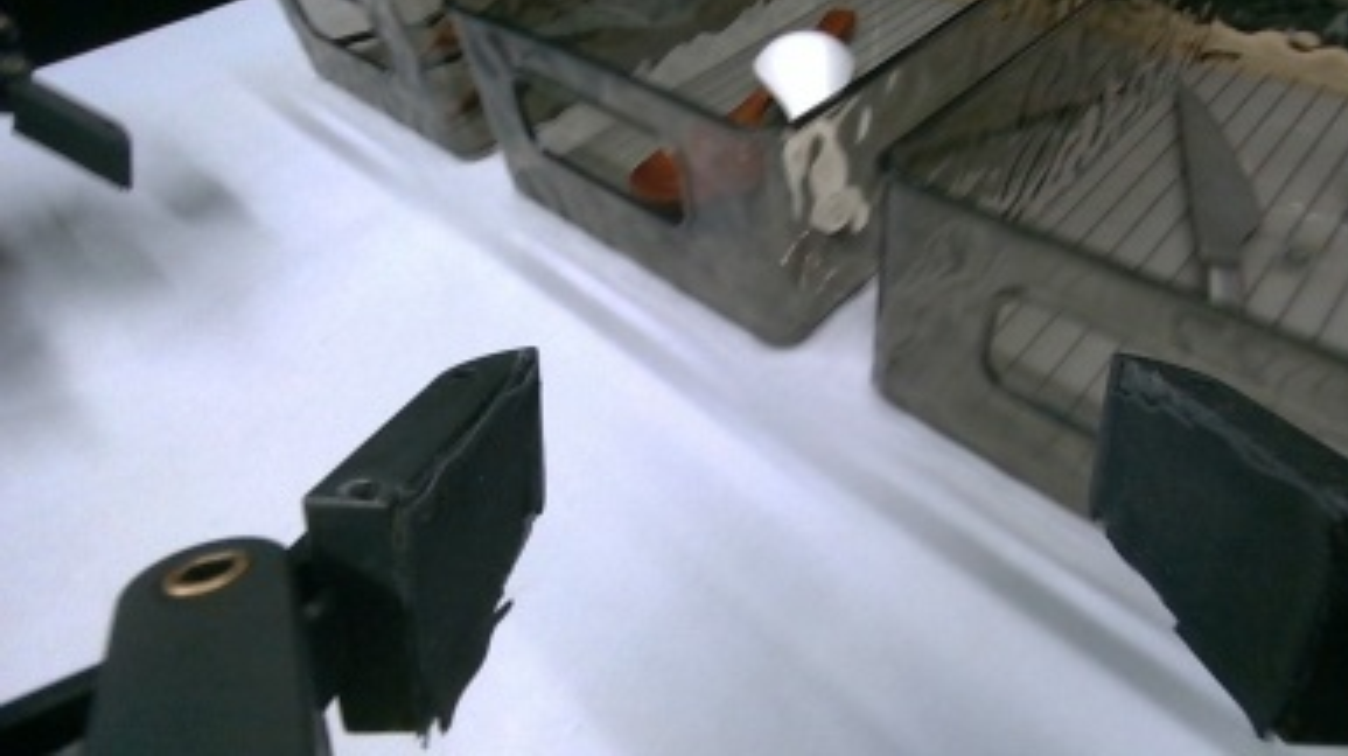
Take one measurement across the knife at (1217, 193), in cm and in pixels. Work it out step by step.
True size: about 2.1 cm
Edge pixels: (1191, 198), (1250, 189)
Apparent size = sqrt((1250 - 1191)^2 + (198 - 189)^2) = 60 px
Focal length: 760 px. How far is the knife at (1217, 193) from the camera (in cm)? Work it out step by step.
Distance = focal length * true size / apparent size = 760 * 2.1 / 60 = 26.6 cm
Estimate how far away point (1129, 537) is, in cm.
9.0
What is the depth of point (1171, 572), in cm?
8.2
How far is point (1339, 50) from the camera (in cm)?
29.9
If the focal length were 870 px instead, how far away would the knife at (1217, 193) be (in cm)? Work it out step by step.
Distance = focal length * true size / apparent size = 870 * 2.1 / 60 = 30.4 cm
